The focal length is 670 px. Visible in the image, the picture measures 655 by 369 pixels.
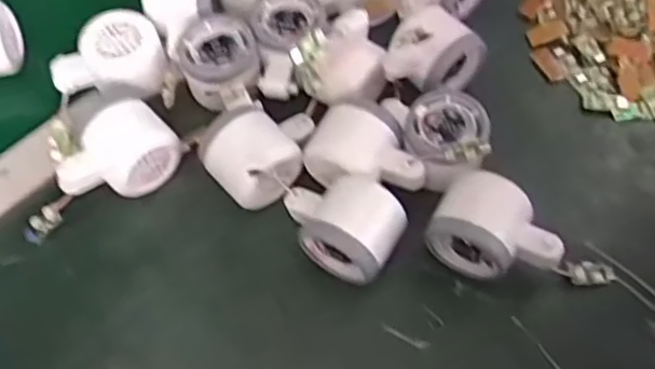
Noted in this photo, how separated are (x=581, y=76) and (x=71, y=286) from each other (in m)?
0.424

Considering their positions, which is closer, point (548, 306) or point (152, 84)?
point (548, 306)

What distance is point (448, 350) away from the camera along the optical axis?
0.449m

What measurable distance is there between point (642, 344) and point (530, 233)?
0.108 meters

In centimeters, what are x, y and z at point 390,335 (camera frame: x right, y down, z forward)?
(4.3, 10.2, 45.5)

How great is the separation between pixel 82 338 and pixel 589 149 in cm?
39.7

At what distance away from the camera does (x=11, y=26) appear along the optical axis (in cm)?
54.7

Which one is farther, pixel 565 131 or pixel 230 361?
pixel 565 131

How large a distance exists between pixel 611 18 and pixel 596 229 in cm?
18.3

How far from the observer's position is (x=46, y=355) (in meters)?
0.453

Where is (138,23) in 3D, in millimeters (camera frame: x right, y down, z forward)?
(-144, -123, 515)

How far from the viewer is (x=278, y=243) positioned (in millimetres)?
485

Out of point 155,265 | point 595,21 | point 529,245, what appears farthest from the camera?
point 595,21

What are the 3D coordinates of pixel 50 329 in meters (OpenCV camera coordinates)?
(-0.190, 0.099, 0.462)

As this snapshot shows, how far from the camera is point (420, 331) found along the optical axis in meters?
0.453

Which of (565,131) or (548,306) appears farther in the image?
(565,131)

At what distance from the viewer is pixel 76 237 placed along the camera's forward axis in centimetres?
48.9

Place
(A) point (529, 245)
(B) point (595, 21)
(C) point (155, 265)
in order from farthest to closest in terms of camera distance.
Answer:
(B) point (595, 21)
(C) point (155, 265)
(A) point (529, 245)

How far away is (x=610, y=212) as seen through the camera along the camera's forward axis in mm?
498

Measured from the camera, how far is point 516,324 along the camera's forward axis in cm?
45.0

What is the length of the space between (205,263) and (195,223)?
0.032m

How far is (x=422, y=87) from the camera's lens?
1.688ft

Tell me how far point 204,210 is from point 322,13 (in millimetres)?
175
